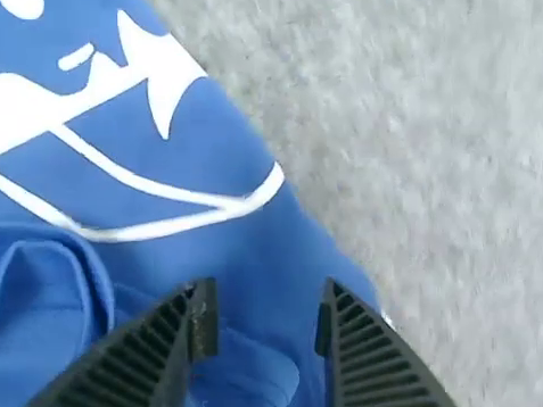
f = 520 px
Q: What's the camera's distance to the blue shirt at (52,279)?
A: It's about 13 centimetres away.
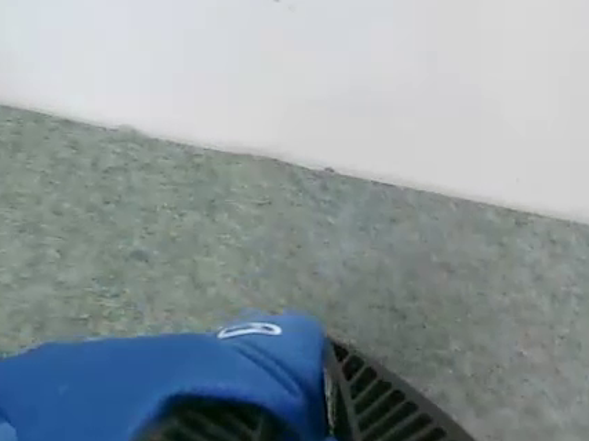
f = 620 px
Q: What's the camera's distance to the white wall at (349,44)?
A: It's about 39 centimetres away.
